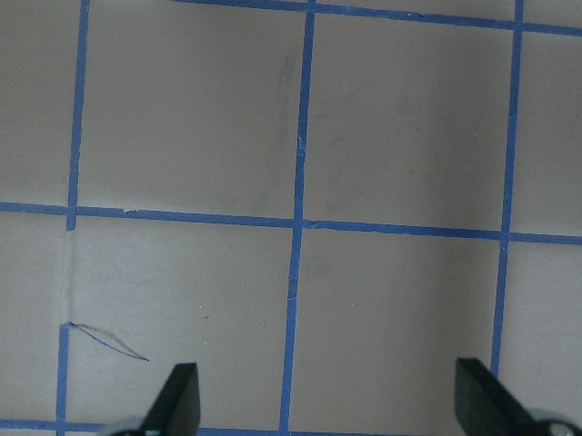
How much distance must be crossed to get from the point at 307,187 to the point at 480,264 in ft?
0.713

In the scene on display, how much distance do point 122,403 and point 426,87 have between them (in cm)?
49.0

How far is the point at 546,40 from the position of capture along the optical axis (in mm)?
481

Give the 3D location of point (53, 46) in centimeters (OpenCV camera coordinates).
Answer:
(-25.8, -18.4, 45.2)

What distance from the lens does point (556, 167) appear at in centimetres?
48.6

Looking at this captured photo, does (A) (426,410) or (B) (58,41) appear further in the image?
(A) (426,410)

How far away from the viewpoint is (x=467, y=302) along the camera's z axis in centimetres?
48.5

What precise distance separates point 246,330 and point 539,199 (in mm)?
366

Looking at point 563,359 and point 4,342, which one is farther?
point 563,359

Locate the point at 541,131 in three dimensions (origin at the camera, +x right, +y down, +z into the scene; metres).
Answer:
(0.285, -0.100, 0.483)

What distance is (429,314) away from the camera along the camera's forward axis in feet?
1.585

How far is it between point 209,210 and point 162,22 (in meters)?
0.210

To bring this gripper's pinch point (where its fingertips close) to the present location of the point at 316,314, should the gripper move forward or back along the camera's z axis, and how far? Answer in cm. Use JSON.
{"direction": "forward", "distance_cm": 31.6}

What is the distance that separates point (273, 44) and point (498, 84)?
0.259 metres

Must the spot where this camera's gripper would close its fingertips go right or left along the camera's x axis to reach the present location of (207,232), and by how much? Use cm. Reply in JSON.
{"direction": "left", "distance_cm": 10.6}

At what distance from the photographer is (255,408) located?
476 mm

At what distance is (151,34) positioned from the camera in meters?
0.458

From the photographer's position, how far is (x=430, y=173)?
478mm

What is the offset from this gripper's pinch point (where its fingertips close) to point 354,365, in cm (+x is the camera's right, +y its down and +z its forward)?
(5.8, 11.0, 32.0)

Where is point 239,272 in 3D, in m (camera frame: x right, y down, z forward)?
(-0.059, 0.060, 0.470)

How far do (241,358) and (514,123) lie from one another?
0.408m

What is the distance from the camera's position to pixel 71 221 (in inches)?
18.07

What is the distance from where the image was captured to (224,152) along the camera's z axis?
46.6 centimetres

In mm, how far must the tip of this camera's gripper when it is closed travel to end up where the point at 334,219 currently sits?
321
